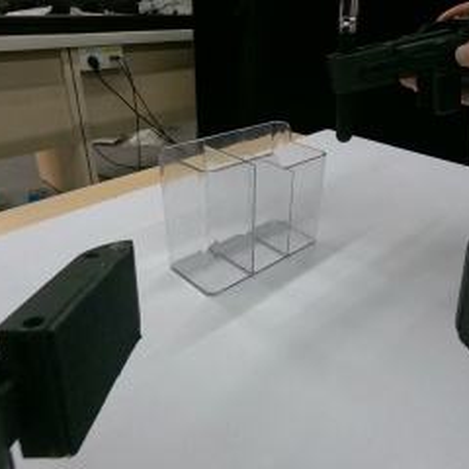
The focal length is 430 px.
Relative to the camera, the organiser at (241, 174) sits at a depth of 0.291 m.
From the image, the width of the organiser at (241, 174) is estimated at 0.132 m.
